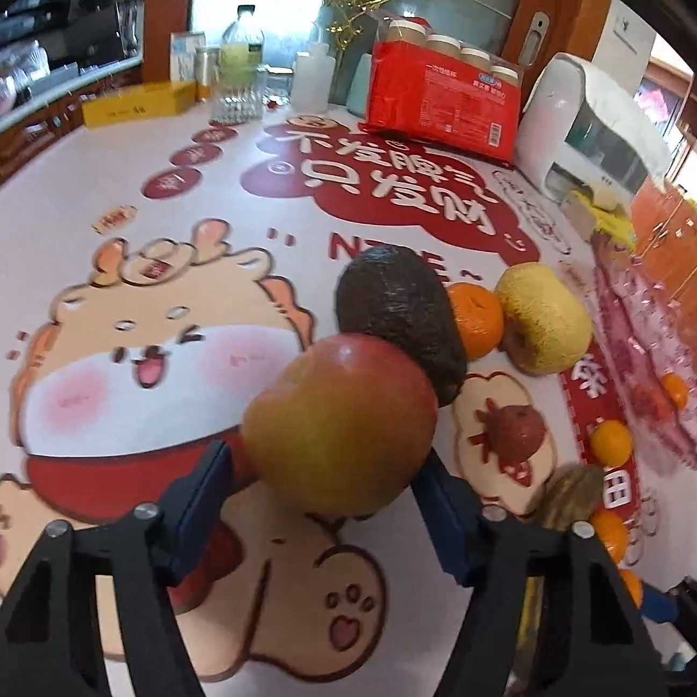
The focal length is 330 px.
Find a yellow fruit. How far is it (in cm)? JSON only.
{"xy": [548, 325], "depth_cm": 14.9}
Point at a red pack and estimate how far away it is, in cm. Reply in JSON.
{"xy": [429, 95], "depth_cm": 33.2}
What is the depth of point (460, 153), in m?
0.426
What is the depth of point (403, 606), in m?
0.111
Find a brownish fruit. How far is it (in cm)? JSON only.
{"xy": [340, 434], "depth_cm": 8.9}
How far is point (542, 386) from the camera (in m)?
0.188
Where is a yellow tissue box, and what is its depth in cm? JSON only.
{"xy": [170, 100], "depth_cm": 34.2}
